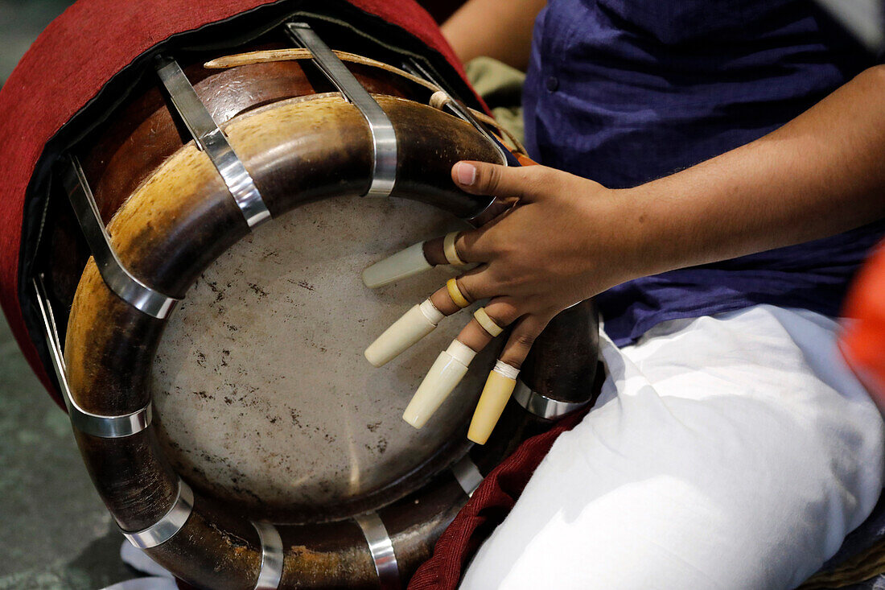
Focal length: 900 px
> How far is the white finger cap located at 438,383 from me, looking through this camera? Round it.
Roughly 64 cm.
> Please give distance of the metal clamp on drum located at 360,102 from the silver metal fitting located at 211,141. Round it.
Roughly 10 cm.
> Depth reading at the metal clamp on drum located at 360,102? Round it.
Roughly 62 cm.
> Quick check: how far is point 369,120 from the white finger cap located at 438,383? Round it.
Roughly 19 cm.
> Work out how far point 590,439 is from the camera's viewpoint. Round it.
Roughly 68 cm.
